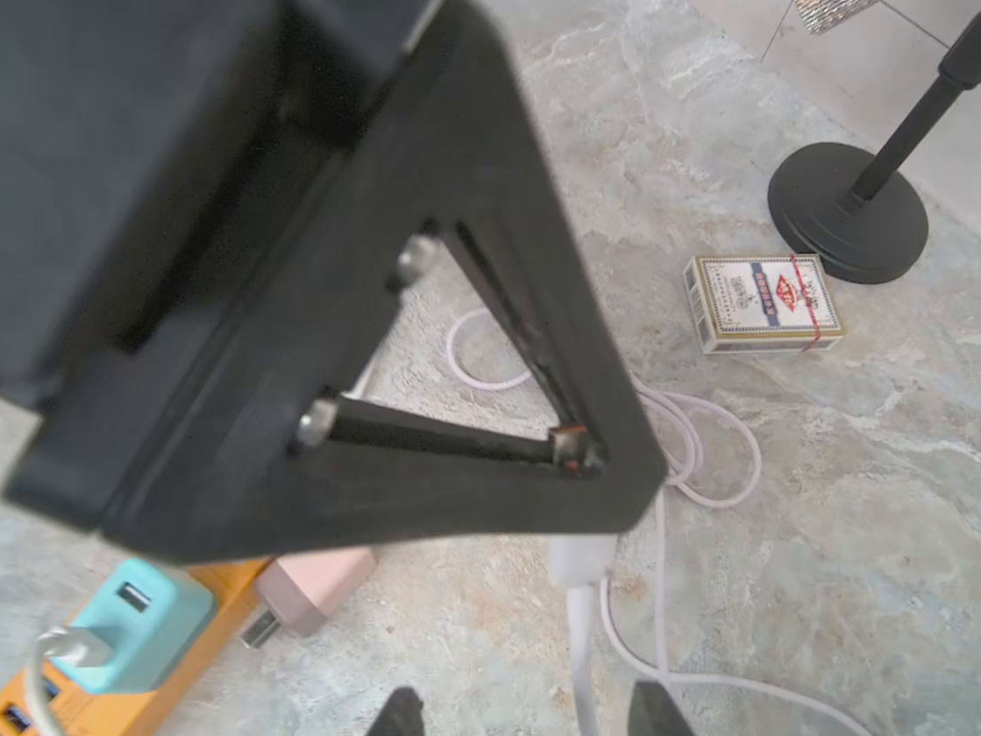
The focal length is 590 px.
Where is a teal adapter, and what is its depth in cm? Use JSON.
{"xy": [150, 610], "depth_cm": 21.3}
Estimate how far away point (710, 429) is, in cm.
35.6
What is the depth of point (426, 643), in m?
0.288
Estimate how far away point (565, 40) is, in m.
0.498
